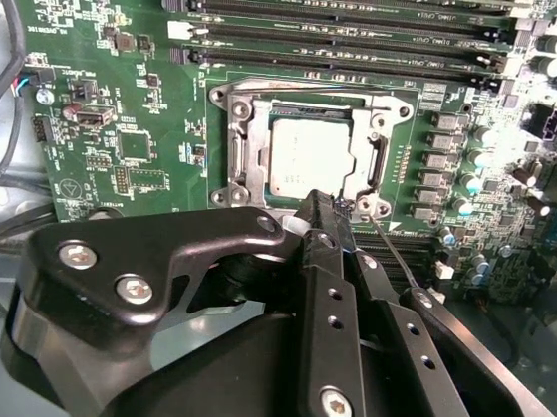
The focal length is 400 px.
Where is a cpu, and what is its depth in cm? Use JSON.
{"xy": [310, 157], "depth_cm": 20.5}
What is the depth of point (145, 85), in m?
0.20
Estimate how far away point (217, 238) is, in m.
0.10
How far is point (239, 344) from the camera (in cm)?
7.8
